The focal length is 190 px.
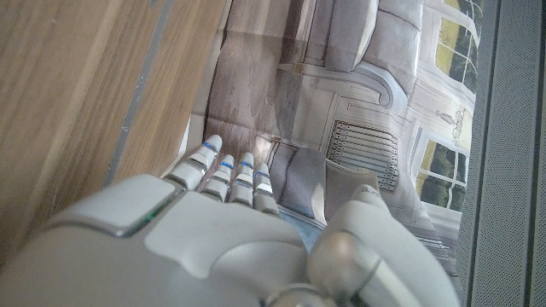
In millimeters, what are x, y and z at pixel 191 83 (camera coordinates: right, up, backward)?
(-179, 159, -435)

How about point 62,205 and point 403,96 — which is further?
point 403,96

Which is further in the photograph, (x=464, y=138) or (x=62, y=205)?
(x=464, y=138)

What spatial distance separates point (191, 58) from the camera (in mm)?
395

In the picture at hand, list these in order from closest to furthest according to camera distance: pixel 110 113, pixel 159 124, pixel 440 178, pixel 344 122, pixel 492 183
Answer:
pixel 110 113
pixel 159 124
pixel 344 122
pixel 440 178
pixel 492 183

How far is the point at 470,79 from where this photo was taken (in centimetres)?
59.1

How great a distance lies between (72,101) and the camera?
15.5 cm

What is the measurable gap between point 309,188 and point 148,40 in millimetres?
444

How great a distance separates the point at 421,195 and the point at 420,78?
0.308 meters

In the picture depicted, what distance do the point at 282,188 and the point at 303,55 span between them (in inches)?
12.98

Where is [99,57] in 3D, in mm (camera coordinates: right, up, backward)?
(-153, 83, -170)

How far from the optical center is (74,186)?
182mm

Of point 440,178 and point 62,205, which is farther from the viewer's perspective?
point 440,178

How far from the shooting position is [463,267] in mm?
1036

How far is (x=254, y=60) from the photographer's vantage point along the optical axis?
0.518 metres

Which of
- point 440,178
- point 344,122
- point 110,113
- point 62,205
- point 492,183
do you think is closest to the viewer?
point 62,205

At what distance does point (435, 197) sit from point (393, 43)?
1.397 feet

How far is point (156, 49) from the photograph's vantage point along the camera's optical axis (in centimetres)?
25.6

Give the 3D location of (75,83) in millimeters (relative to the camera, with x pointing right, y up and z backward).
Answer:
(-158, 56, -154)

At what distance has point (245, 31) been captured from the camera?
20.37 inches

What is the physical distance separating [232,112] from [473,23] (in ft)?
2.602

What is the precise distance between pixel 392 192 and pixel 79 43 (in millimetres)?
602

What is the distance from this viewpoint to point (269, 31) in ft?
1.668
